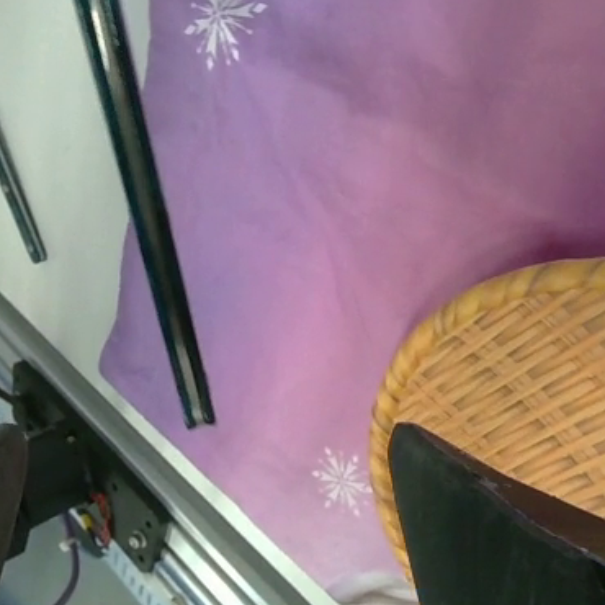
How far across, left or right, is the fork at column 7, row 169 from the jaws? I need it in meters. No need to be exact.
The left/right gap between the gripper fingers and the fork at column 7, row 169 measures 0.15 m left.
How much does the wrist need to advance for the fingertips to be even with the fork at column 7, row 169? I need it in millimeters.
To be level with the fork at column 7, row 169, the gripper must still advance 308 mm.
